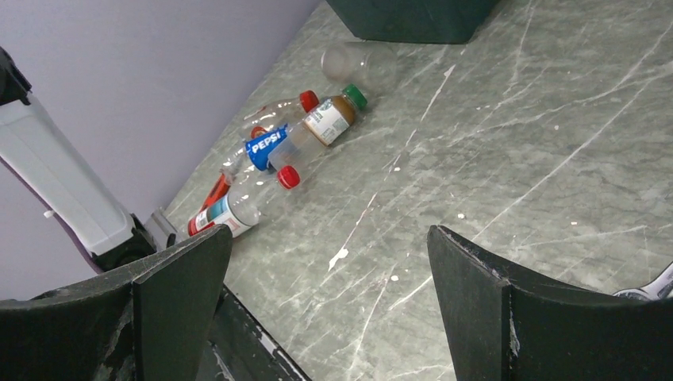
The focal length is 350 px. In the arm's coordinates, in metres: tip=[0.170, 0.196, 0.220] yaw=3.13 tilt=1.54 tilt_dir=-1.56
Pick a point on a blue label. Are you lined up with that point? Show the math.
Blue label: pixel (260, 146)
Where the gripper would land if it went straight down: (477, 340)
Gap right in the picture: about -0.261 m
Gap up in the picture: about 0.321 m
Picture right, in the arm's axes = (cos(yaw), sin(yaw)) = (cos(3.13), sin(3.13)) = (-1.000, 0.012)
Picture up, in the arm's axes = (-sin(yaw), cos(yaw)) = (-0.012, -1.000)
Move = gap right * picture right + gap up * picture up = -0.261 * (-1.000, 0.012) + 0.321 * (-0.012, -1.000) = (0.257, -0.324) m
Goal = tip + move = (0.170, 0.196) + (0.257, -0.324) = (0.427, -0.128) m
Distance to move = sqrt(0.257^2 + (-0.324)^2) = 0.414 m
Lined up (within 0.02 m)? 0.414 >= 0.02, so no
